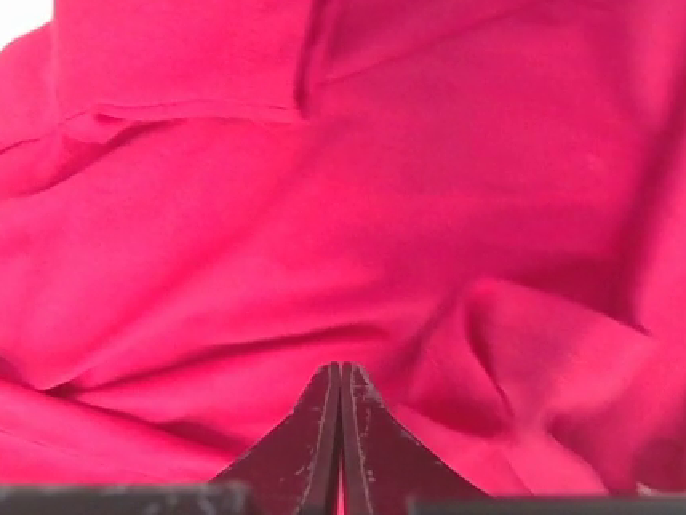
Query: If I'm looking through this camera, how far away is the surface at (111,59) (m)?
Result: About 0.180 m.
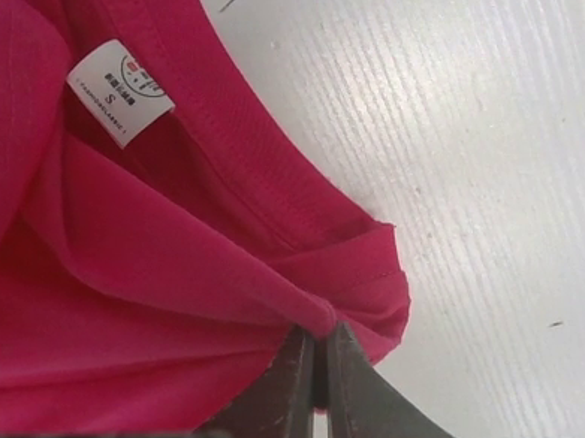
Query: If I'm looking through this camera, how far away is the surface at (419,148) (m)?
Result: About 0.211 m.
